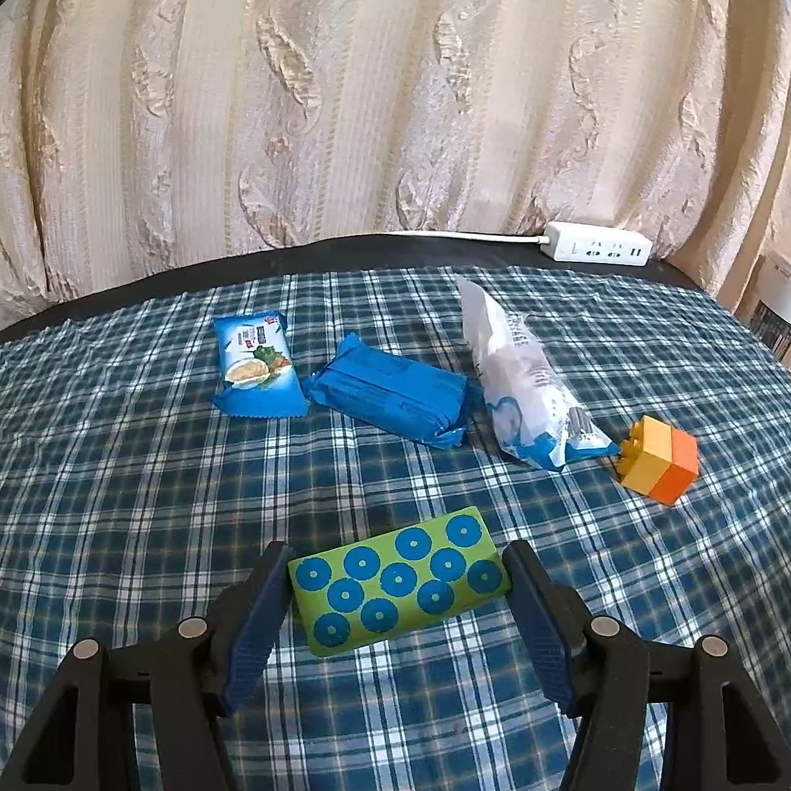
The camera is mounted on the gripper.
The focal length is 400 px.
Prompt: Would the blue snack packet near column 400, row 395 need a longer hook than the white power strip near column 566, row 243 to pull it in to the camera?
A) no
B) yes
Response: A

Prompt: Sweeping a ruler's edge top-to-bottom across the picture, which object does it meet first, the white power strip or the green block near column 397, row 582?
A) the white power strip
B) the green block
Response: A

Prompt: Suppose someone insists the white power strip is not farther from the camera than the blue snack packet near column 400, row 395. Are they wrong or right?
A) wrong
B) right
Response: A

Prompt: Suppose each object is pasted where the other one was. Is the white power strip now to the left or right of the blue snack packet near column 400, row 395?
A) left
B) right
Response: A

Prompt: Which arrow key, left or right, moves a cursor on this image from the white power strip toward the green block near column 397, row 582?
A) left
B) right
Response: A

